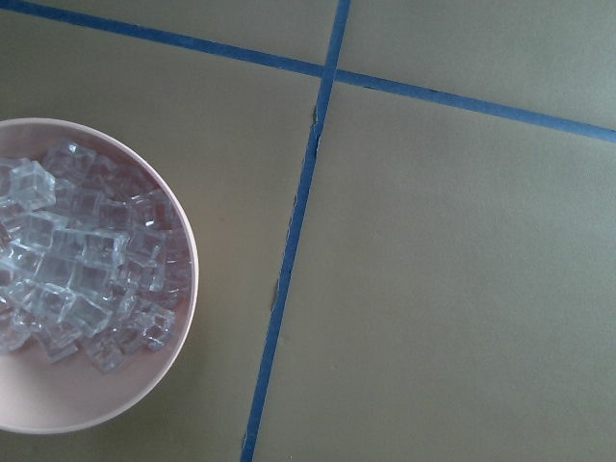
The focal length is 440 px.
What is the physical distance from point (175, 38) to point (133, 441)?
34.5 cm

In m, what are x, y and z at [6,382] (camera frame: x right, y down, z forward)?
(-0.216, 0.109, 0.316)

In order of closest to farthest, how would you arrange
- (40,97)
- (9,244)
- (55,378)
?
(9,244) < (55,378) < (40,97)

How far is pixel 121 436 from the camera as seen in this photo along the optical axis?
382 millimetres

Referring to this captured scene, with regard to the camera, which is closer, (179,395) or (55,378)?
(55,378)

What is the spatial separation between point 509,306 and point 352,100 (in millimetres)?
223

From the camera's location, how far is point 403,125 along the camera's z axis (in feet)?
1.240

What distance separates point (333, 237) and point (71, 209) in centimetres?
20.1

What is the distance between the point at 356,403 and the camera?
38.6 centimetres

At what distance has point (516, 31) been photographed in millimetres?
377

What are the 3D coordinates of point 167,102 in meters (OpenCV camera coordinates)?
(-0.119, -0.107, 0.374)

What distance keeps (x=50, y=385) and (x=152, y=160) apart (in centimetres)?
18.9

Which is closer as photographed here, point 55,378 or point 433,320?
point 55,378

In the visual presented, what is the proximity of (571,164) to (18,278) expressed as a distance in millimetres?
444

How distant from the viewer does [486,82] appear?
37.8 cm

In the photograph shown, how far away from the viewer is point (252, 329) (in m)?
0.382

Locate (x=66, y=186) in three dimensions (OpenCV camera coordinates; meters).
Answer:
(-0.172, -0.031, 0.316)

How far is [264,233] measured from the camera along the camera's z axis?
379 mm

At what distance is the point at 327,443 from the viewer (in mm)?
386

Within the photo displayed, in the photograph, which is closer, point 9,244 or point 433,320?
point 9,244

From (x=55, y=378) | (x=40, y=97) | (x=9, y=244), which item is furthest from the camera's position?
(x=40, y=97)

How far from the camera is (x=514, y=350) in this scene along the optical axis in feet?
1.268

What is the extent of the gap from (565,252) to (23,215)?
0.427m
